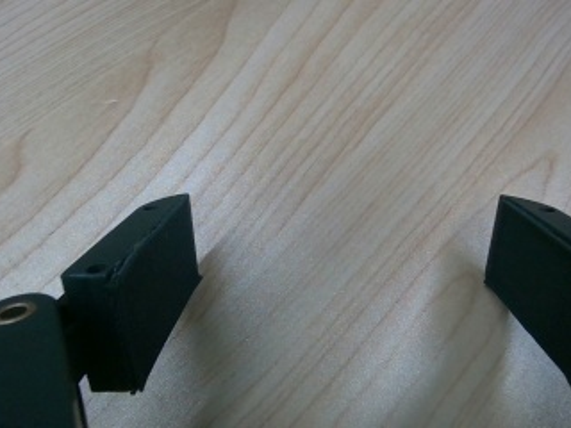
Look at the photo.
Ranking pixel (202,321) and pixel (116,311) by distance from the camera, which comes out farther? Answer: pixel (202,321)
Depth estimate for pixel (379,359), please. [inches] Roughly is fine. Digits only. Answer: 4
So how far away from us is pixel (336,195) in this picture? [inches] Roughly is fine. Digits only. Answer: 4
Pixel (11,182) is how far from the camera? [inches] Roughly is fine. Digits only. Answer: 5
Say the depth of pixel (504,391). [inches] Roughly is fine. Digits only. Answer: 3
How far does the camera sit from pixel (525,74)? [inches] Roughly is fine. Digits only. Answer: 5
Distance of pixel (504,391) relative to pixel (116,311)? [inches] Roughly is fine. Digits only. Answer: 3
